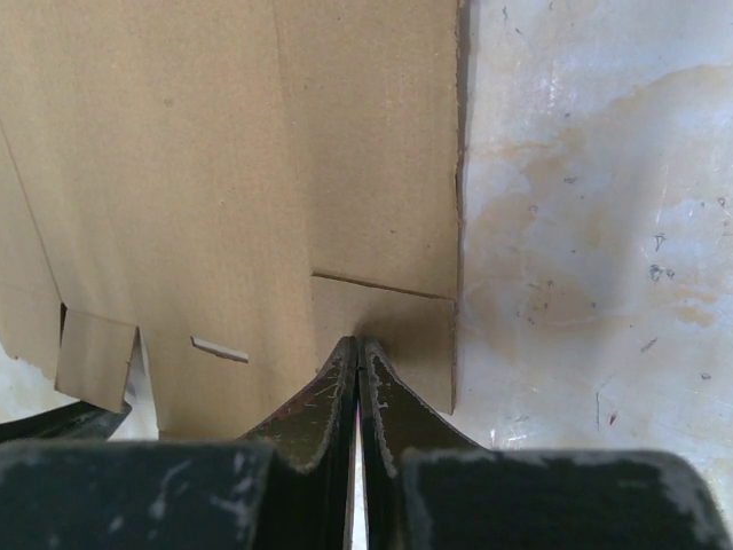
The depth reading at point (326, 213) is 14.1cm.
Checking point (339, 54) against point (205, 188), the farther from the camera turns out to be point (205, 188).
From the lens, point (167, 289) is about 19.0cm away.
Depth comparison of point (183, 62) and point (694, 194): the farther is point (183, 62).
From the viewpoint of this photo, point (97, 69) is 16.5cm away.
